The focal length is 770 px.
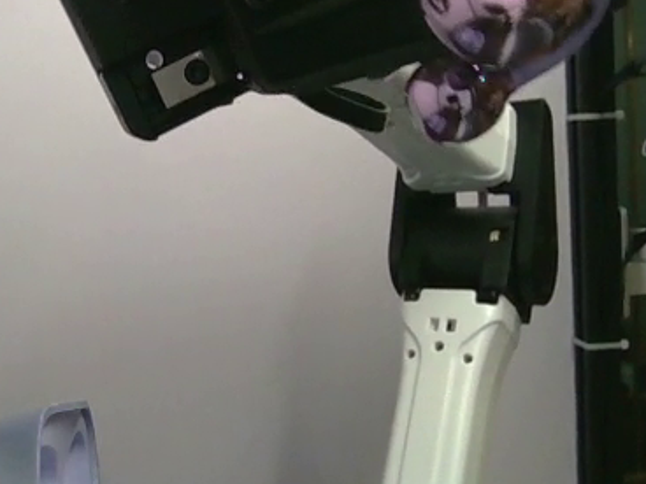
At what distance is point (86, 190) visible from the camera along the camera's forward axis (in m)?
0.678

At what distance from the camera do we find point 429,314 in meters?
0.468

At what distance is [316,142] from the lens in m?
0.707

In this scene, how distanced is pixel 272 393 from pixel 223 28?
0.591 m

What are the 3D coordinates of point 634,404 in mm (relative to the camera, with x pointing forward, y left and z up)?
(817, -303, -162)

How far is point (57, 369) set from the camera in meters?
0.688

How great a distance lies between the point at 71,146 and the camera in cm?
67.1

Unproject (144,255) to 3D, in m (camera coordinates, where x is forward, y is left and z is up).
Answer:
(0.692, 0.166, -0.012)

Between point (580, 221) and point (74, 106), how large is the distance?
46.8cm

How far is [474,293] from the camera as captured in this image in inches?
18.39

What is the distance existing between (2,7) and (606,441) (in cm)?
68.0

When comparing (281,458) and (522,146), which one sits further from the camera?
(281,458)

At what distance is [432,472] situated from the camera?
1.410ft

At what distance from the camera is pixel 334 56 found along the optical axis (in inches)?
5.73

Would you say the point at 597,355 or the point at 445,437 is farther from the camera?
the point at 597,355

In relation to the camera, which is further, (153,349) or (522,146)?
(153,349)

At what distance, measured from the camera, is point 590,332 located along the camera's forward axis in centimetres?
74.1

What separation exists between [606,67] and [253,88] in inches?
23.94

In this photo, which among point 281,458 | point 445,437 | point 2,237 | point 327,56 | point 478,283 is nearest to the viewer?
point 327,56

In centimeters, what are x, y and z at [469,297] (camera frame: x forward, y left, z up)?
(46.5, -8.2, -3.2)

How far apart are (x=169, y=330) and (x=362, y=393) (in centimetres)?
19.2

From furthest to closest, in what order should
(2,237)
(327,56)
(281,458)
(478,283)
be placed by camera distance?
(281,458) > (2,237) > (478,283) > (327,56)

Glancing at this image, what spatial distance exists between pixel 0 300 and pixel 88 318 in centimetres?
8.4
